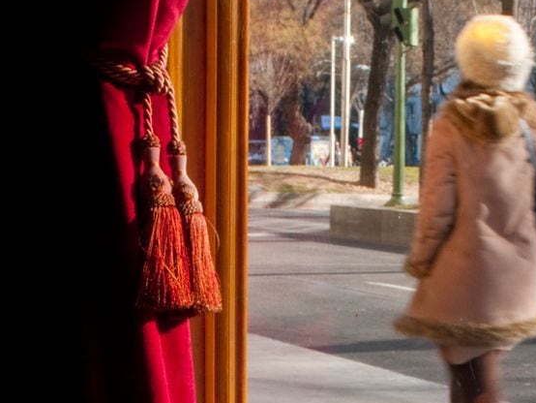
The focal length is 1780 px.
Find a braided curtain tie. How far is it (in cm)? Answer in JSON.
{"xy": [167, 201], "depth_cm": 182.8}
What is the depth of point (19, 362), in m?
2.012
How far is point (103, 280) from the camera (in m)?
1.856
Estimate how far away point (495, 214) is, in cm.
181.0
